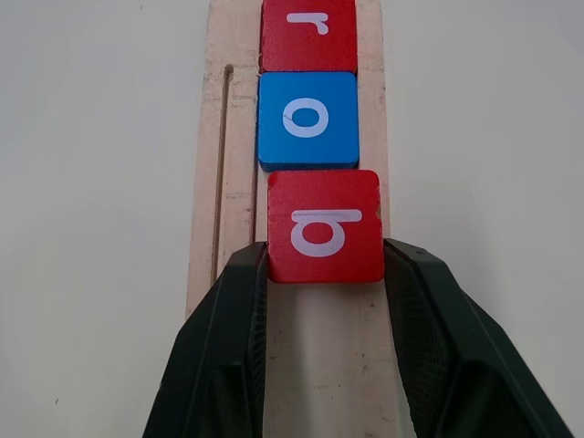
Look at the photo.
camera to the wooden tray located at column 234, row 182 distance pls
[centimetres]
11 centimetres.
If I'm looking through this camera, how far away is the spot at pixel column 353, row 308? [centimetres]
10 centimetres.
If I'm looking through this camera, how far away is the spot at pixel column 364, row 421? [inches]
4 inches.
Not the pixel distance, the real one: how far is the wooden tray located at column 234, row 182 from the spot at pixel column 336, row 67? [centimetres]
5 centimetres.
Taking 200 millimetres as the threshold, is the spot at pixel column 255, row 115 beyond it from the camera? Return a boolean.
False
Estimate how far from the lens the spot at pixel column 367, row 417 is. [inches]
4 inches.
